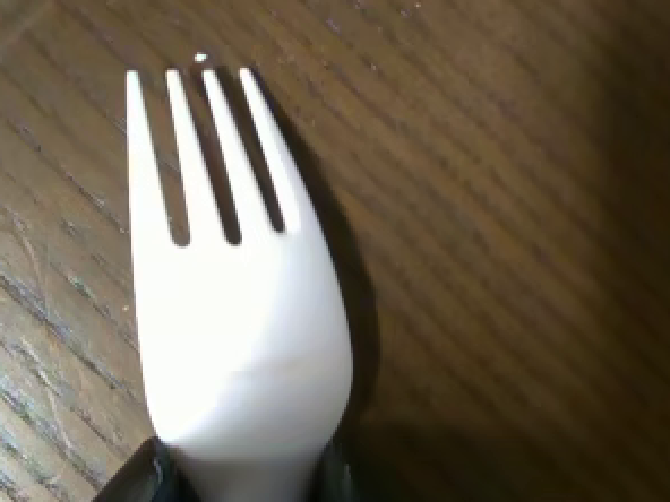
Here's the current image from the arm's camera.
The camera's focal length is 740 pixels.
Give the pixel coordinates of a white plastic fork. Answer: (238, 326)
